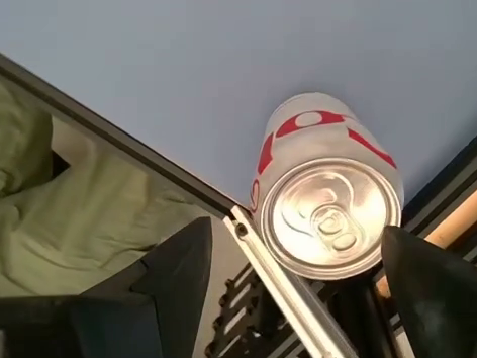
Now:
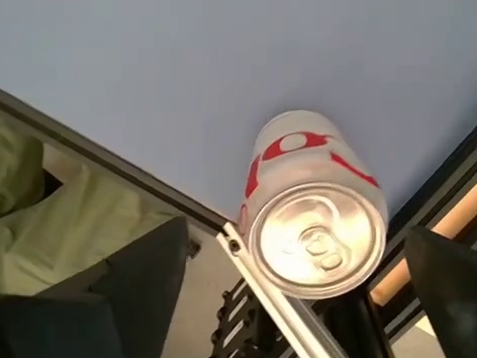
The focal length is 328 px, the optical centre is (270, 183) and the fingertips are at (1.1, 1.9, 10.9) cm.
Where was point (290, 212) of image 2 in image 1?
[304, 187]
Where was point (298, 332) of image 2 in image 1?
[302, 316]
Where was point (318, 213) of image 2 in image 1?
[333, 190]
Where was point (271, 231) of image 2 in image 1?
[283, 206]
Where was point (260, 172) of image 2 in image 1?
[274, 147]
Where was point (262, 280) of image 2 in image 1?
[268, 264]
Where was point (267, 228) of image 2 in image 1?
[279, 203]
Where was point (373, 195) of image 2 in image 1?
[390, 174]
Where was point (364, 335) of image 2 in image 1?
[370, 325]
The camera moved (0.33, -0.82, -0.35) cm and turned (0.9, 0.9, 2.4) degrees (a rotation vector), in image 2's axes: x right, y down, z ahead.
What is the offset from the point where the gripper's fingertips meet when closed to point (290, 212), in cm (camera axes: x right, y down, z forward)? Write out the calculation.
Same point in image 1: (304, 187)
Lens distortion: small
Corrected for the turn = (304, 187) rotated by (-0.9, -0.9, -2.4) degrees = (299, 191)
Parallax in y = 191 - 212 = -21 px
Pixels from centre = 191 - 183 = 8 px
Depth = (focal length · move down - pixels from centre · move ahead) / parallax = (328 · (-0.82) - 8 · (-0.35)) / (-21) = (-268.96 - (-2.8)) / (-21) = -266.16 / (-21) = 12.7 cm
Right of the camera = (x - centre x) · depth / focal length = (290 - 270) · 12.7 / 328 = 0.8 cm
Down from the camera = (y - centre y) · depth / focal length = (212 - 183) · 12.7 / 328 = 1.1 cm
Offset = (right, down, depth) - fingertips = (0.8, 1.1, 12.7) - (1.1, 1.9, 10.9) = (-0.3, -0.8, 1.8) cm
Is that point where the fingertips would close? no
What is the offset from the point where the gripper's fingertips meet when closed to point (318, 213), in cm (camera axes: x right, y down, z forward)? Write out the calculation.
Same point in image 1: (333, 190)
Lens distortion: small
Corrected for the turn = (333, 190) rotated by (-0.9, -0.9, -2.4) degrees = (328, 193)
Parallax in y = 193 - 213 = -20 px
Pixels from centre = 193 - 183 = 10 px
Depth = (focal length · move down - pixels from centre · move ahead) / parallax = (328 · (-0.82) - 10 · (-0.35)) / (-20) = (-268.96 - (-3.5)) / (-20) = -265.46 / (-20) = 13.3 cm
Right of the camera = (x - centre x) · depth / focal length = (318 - 270) · 13.3 / 328 = 1.9 cm
Down from the camera = (y - centre y) · depth / focal length = (213 - 183) · 13.3 / 328 = 1.2 cm
Offset = (right, down, depth) - fingertips = (1.9, 1.2, 13.3) - (1.1, 1.9, 10.9) = (0.8, -0.7, 2.4) cm
Is that point where the fingertips would close? no
